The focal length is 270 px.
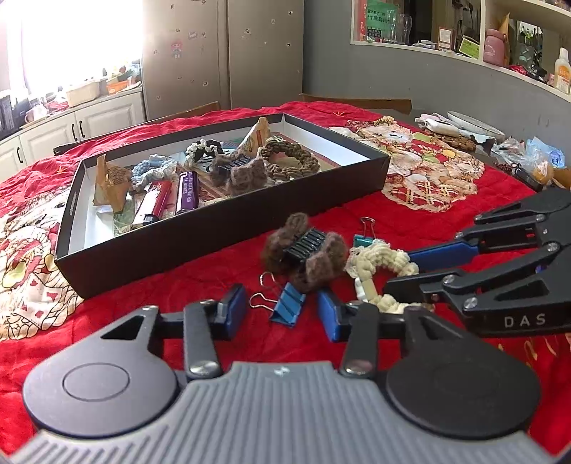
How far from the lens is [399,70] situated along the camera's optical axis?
947 mm

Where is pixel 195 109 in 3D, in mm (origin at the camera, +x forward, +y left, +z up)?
(615, 227, 304)

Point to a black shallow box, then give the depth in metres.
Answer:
(178, 250), 0.180 metres

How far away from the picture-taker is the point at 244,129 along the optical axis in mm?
386

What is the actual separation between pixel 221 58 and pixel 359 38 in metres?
0.716

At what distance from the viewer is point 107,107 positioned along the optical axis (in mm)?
1242

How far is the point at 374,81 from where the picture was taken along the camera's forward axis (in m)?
1.090

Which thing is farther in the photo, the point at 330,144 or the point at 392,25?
the point at 392,25

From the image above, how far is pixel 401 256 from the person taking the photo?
0.558ft

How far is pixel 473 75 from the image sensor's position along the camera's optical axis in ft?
2.180

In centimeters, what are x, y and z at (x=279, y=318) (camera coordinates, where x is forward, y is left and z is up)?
(15.2, 0.2, -5.5)

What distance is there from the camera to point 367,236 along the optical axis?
0.716 ft

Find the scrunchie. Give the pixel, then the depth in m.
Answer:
(371,264), 0.169 m

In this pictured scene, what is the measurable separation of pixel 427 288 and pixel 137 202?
0.871 ft

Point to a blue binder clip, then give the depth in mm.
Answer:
[287,307], 154 mm

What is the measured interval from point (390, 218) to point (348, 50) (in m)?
1.313

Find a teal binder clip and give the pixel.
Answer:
[364,241]

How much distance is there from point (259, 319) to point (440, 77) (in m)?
1.110

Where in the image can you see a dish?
[471,121]

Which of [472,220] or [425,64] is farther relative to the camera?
[425,64]

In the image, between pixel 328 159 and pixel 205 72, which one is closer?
pixel 328 159

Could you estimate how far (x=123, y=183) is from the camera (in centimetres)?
23.4
